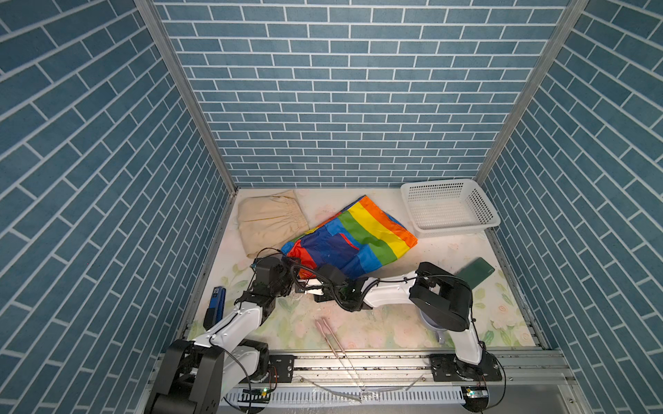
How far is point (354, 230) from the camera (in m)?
1.07
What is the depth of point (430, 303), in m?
0.49
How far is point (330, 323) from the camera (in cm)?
83.8
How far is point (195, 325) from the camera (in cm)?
83.6
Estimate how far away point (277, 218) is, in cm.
107.1
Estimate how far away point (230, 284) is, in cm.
92.7
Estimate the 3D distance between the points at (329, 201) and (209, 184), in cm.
51.8
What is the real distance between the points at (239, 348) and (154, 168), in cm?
58.1
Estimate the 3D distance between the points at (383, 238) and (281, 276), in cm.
44.2
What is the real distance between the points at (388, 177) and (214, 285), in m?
0.87
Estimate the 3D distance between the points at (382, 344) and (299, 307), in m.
0.30
